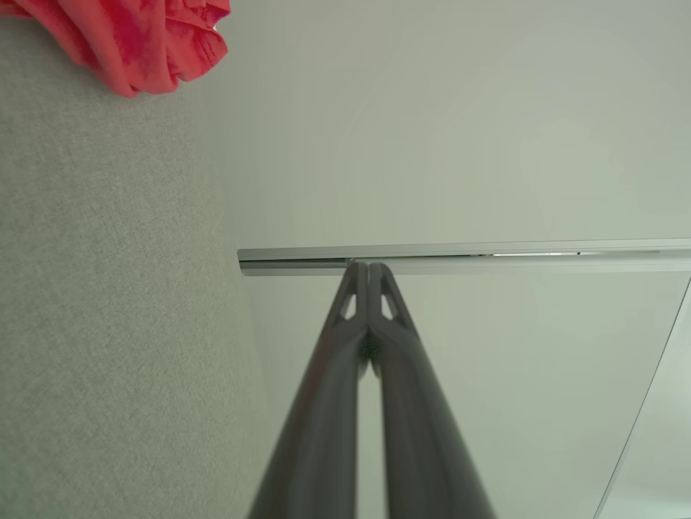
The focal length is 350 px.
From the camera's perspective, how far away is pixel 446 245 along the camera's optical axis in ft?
2.315

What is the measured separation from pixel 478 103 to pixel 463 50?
3.47 inches

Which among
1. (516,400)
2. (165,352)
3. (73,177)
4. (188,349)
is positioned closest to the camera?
(73,177)

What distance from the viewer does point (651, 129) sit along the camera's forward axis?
1.831 ft

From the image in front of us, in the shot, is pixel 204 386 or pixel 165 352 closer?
pixel 165 352

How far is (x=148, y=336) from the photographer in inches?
9.74

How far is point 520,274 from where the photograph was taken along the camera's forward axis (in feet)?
2.348

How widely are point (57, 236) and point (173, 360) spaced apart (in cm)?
12.6

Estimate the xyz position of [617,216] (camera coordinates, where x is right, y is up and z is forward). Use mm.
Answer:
(529, 83, 637)

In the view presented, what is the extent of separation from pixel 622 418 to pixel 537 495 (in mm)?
347

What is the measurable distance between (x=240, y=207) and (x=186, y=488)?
51.4 cm

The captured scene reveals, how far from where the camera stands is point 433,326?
790 millimetres

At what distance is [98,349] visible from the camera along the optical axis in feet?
0.674

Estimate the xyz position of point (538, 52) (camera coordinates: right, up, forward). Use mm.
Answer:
(317, 342, 544)

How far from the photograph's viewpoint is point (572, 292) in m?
0.713

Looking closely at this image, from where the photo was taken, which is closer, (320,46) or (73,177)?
(73,177)

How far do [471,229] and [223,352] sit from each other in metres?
0.519

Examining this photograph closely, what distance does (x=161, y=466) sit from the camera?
0.833 ft

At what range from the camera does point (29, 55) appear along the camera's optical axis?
168 millimetres

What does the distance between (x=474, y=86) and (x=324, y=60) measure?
25.7 centimetres

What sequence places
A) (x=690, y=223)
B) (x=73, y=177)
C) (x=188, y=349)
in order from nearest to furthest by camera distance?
(x=73, y=177) < (x=188, y=349) < (x=690, y=223)

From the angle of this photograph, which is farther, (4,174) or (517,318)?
(517,318)

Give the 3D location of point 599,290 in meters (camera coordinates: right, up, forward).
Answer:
(0.532, -0.067, 0.697)
